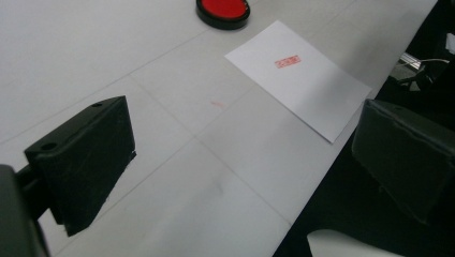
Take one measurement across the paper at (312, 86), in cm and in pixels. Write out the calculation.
Physical size: about 14.6 cm
Edge pixels: (249, 40), (351, 115)
Apparent size = sqrt((351 - 249)^2 + (115 - 40)^2) = 127 px
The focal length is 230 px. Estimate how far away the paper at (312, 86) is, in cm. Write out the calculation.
Depth = focal length * physical size / apparent size = 230 * 14.6 / 127 = 26.4 cm
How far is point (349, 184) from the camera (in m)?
0.224
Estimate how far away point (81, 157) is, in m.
0.064
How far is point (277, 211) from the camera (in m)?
0.186
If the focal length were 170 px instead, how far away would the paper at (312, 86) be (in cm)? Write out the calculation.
Depth = focal length * physical size / apparent size = 170 * 14.6 / 127 = 19.5 cm
